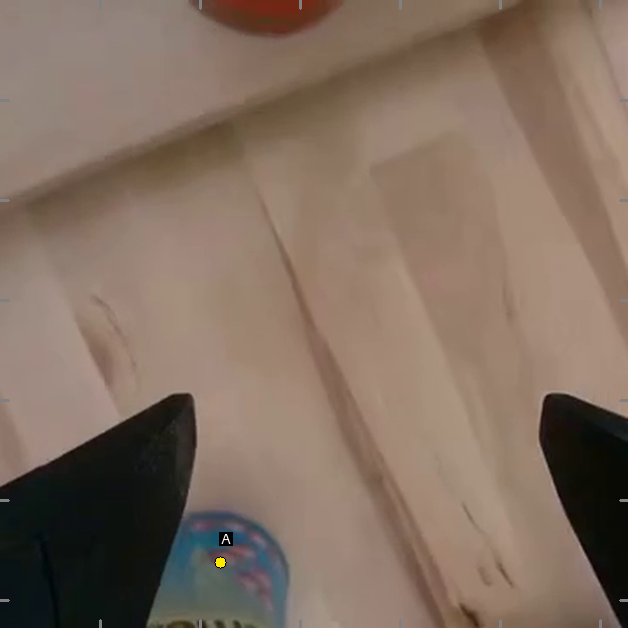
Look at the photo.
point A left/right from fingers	Left 0.045 m.
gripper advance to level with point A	0.050 m.
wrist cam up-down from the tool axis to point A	Down 0.086 m.
